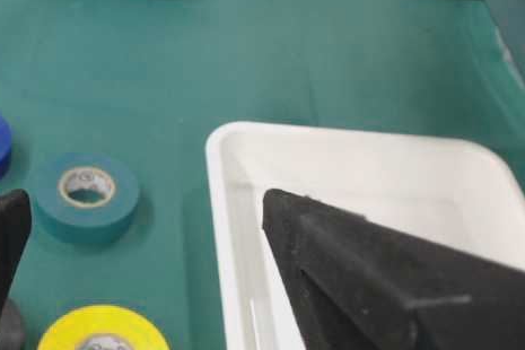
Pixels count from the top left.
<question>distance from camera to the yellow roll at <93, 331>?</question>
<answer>41.0cm</answer>
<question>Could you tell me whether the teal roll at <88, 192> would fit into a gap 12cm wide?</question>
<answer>Yes</answer>
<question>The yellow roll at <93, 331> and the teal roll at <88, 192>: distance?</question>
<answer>12.2cm</answer>
